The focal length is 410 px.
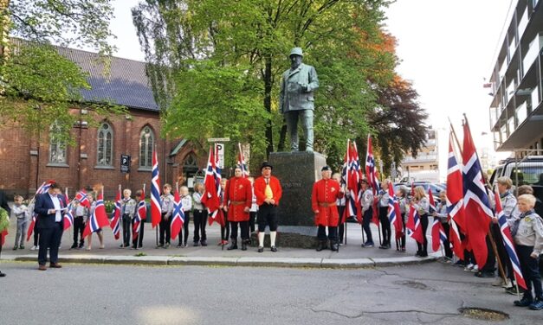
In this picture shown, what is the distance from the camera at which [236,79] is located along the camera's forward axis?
696 inches

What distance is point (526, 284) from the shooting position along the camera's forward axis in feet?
18.3

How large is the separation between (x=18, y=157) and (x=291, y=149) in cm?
2846

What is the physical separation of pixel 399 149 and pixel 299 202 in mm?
22005

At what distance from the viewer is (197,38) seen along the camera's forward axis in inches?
978

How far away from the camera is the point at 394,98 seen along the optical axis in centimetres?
3033

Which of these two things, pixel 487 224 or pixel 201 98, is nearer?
pixel 487 224

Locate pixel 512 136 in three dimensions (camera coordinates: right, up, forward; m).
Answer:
(18.28, 2.01, 31.48)

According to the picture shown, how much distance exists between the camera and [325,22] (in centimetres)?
1898

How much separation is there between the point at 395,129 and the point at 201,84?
56.8 feet

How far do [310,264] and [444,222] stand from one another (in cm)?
336

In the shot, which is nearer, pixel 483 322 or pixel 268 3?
pixel 483 322

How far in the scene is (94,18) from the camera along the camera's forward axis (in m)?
20.0

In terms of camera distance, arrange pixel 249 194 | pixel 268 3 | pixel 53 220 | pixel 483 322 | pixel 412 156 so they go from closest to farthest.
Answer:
1. pixel 483 322
2. pixel 53 220
3. pixel 249 194
4. pixel 268 3
5. pixel 412 156

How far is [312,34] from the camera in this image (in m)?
18.7

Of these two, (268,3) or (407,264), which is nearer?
(407,264)

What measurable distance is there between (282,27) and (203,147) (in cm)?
1051

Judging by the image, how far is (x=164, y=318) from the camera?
492cm

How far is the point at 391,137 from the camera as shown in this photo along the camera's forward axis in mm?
30500

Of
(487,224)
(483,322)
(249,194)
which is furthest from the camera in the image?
(249,194)

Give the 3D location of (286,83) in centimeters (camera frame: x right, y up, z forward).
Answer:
(40, 213, 1115)

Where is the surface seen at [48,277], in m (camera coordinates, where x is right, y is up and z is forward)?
(-4.01, -2.07, 7.47)

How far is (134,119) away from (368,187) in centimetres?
3042
